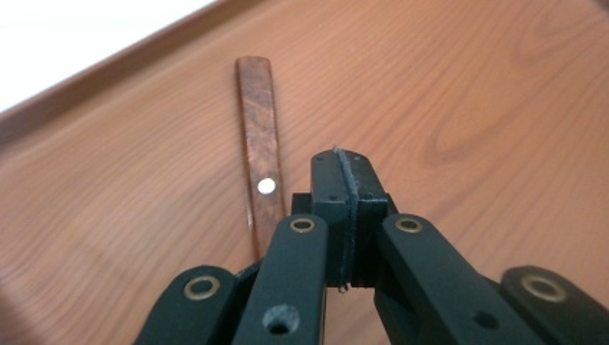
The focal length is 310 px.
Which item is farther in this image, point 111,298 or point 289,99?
point 289,99

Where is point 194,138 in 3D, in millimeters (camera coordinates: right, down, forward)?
(-46, -14, 132)

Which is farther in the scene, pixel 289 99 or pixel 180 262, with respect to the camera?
pixel 289 99

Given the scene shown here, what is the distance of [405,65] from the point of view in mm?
170

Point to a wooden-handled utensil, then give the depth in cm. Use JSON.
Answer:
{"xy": [260, 163], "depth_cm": 13.3}

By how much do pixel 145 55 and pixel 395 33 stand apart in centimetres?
13.0

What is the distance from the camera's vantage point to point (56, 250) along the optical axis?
109 mm

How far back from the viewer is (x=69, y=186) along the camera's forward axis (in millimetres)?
116

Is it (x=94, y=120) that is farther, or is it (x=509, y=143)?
(x=509, y=143)

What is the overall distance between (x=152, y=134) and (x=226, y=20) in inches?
2.63

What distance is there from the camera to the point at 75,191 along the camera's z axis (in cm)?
11.6

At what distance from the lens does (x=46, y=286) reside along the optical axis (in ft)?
0.347

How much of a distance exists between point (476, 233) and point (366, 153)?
2.54 inches

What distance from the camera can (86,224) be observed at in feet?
0.373

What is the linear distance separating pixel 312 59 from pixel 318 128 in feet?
0.126

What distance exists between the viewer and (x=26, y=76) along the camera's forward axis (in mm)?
127

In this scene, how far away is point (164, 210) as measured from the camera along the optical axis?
0.397 feet

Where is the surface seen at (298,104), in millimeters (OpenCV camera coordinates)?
(-2, -32, 148)
